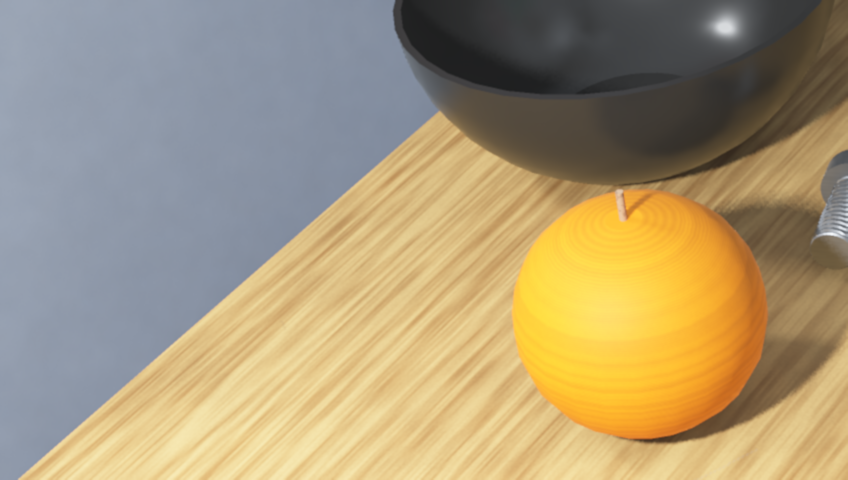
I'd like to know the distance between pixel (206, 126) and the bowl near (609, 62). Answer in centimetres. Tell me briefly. Somewhere around 45.8 centimeters.
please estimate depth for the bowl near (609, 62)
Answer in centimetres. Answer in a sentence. The camera is 88.7 centimeters from the bowl near (609, 62).
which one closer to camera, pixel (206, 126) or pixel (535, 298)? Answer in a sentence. The closer one is pixel (535, 298).
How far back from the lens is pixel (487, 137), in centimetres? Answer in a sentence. I'd say 79.3 centimeters.
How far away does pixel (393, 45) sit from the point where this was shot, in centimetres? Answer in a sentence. Its depth is about 142.1 centimeters.
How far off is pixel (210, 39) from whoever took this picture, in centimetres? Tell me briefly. Looks like 128.5 centimeters.
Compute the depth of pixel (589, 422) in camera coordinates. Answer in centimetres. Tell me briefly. Somewhere near 68.8 centimeters.
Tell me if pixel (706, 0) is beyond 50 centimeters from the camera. yes
